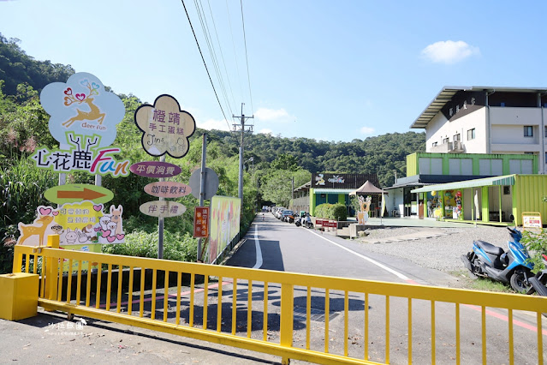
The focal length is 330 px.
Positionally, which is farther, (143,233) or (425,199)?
(425,199)

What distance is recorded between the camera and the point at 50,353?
3529 mm

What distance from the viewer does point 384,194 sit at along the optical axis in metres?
40.6

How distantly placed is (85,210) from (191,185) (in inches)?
87.1

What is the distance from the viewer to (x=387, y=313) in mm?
2957

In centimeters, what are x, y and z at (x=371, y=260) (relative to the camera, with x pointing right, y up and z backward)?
(327, -259, -1115)

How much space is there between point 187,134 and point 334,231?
1743cm

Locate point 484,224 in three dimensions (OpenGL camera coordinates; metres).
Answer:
(13.55, -2.73, -21.42)

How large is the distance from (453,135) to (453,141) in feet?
5.95

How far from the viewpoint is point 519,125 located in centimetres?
3309

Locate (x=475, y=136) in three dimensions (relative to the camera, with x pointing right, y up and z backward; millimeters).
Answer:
(20670, 4686, -34062)

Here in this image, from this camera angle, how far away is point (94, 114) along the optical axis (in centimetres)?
669

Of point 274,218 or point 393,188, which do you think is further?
point 274,218

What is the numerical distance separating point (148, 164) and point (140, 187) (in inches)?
261

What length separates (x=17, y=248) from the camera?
16.4ft

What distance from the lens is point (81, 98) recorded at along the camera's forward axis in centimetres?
659

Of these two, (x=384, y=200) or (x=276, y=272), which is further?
(x=384, y=200)

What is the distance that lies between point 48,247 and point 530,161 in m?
36.9

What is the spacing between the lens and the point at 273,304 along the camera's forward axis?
5.60 meters

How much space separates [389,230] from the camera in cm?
1986

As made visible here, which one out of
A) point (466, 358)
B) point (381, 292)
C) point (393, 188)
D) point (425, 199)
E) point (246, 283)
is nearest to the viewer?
point (381, 292)

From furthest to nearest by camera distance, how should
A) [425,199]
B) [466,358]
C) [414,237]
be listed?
[425,199] > [414,237] > [466,358]

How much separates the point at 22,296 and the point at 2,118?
10.3m
